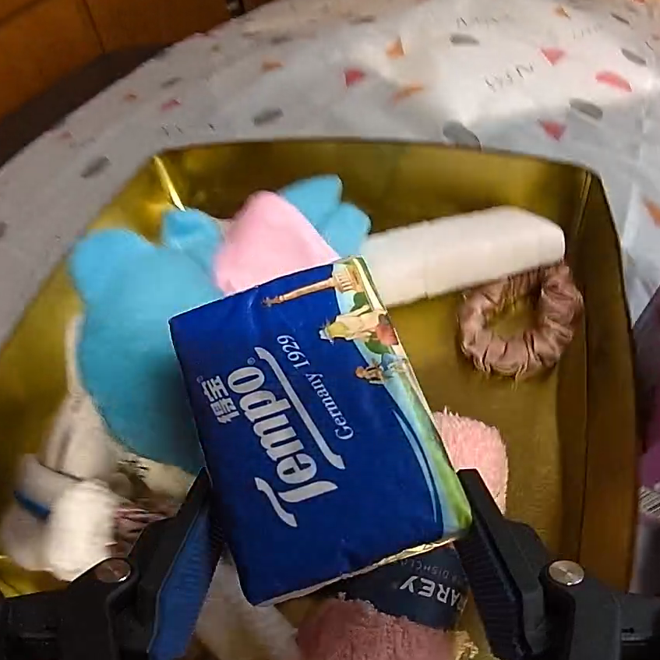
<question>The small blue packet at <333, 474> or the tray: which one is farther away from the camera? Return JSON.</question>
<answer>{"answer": "tray"}</answer>
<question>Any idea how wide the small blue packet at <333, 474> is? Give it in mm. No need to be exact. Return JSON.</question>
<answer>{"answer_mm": 51}</answer>
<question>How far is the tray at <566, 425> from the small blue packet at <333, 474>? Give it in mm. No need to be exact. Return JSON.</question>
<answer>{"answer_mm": 143}</answer>
